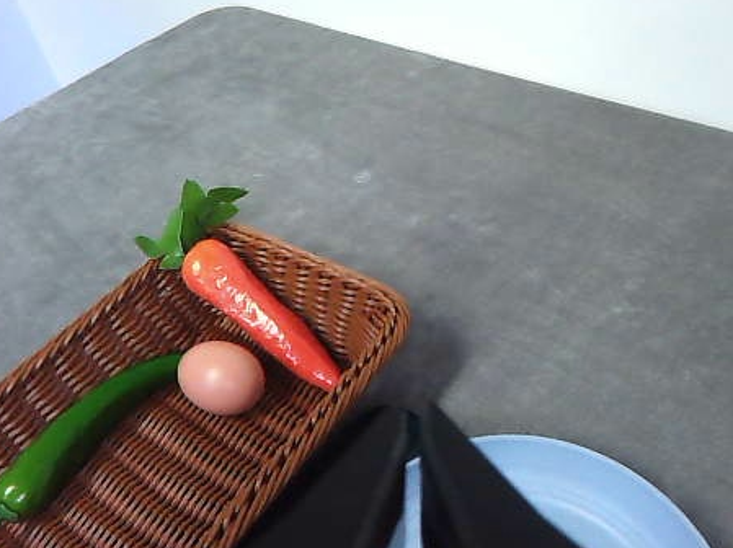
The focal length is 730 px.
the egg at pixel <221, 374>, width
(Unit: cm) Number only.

5.1

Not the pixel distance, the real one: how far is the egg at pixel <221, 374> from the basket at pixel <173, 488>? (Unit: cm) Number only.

7.0

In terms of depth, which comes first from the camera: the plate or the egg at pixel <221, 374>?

plate

